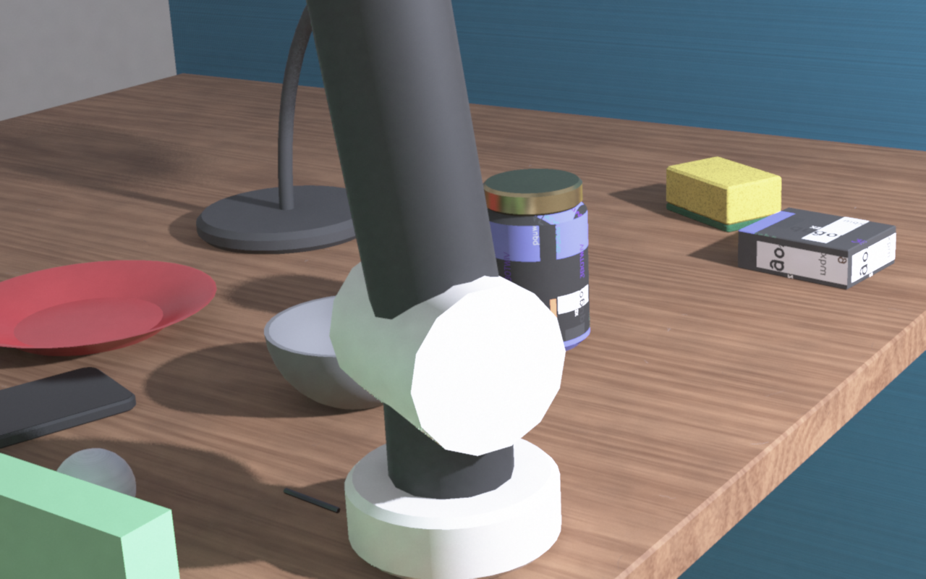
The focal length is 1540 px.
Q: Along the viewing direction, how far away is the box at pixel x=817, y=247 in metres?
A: About 1.099 meters
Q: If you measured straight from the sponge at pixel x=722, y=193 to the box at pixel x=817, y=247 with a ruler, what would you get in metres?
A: About 0.145 meters
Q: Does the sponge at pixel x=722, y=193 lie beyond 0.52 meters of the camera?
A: Yes
